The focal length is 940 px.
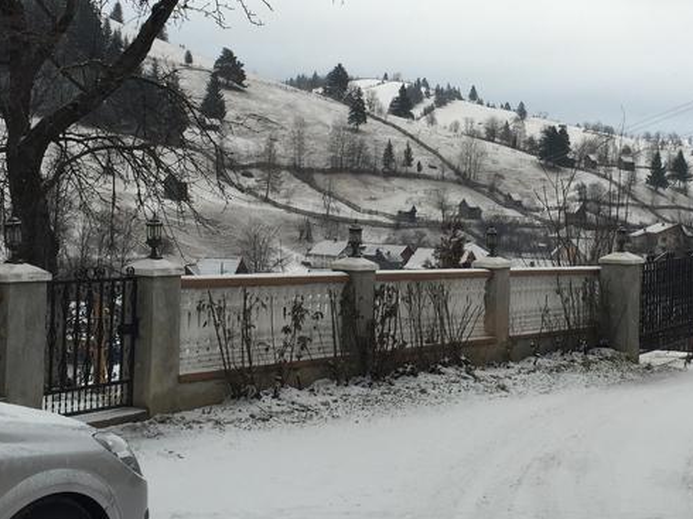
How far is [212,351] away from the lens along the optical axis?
33.7 feet

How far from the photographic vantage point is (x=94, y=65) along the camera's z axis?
14.1 metres

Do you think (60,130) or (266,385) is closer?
(266,385)

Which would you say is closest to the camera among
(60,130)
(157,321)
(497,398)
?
(157,321)

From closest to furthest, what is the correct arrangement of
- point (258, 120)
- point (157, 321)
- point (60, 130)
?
point (157, 321), point (60, 130), point (258, 120)

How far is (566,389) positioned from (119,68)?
7790 millimetres

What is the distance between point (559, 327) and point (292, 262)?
63.8 metres

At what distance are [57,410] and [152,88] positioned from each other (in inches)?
293

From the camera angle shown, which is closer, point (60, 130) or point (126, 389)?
point (126, 389)

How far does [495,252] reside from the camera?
14716 mm

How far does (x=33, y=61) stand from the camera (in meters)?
14.2

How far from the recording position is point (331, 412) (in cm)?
1029

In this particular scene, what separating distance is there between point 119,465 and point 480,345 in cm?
915

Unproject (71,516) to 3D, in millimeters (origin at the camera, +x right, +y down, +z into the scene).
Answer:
(-1165, 1096, 4334)

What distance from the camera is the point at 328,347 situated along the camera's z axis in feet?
37.2

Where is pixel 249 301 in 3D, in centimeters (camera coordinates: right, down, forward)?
(-102, 44, 1046)

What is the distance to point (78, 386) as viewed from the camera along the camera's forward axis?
370 inches

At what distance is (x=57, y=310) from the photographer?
9.39 m

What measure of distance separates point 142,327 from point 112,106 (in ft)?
22.5

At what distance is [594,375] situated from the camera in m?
13.5

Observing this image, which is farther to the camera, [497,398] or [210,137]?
[210,137]

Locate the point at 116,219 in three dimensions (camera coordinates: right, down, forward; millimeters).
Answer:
(-4135, -759, 17758)

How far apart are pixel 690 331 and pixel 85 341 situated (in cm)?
1129
